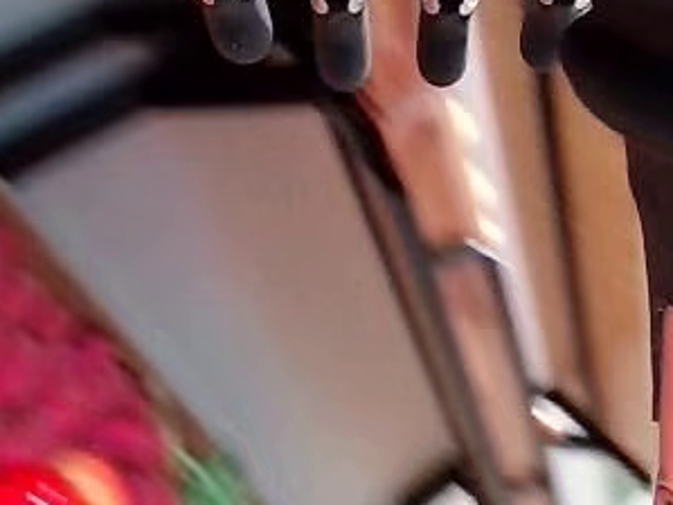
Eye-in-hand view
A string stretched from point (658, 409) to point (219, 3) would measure 13 cm.
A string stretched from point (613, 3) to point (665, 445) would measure 5 cm.
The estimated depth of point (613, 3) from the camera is 5 cm.
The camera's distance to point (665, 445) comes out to 8 cm.
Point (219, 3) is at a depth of 16 cm.
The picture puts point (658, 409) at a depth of 8 cm.
